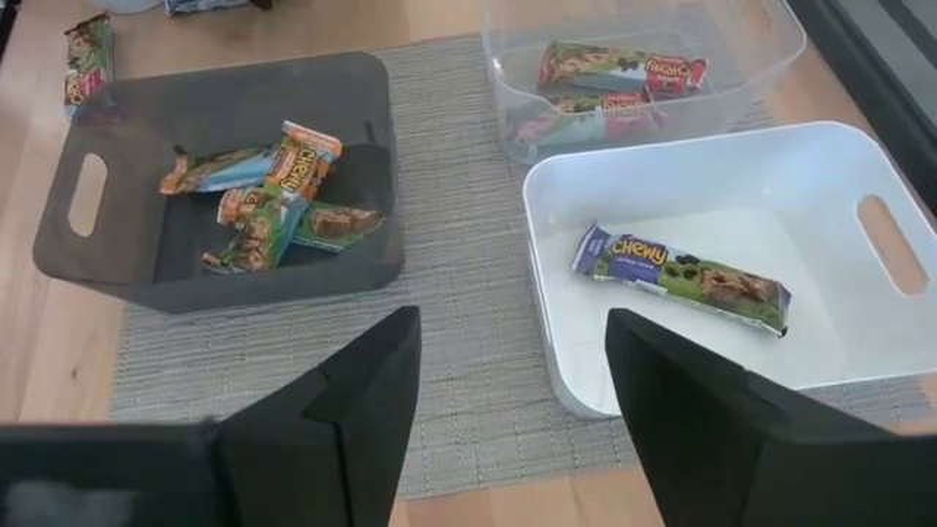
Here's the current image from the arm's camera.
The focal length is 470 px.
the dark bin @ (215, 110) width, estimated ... 6.0 inches.
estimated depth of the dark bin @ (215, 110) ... 12.7 inches.
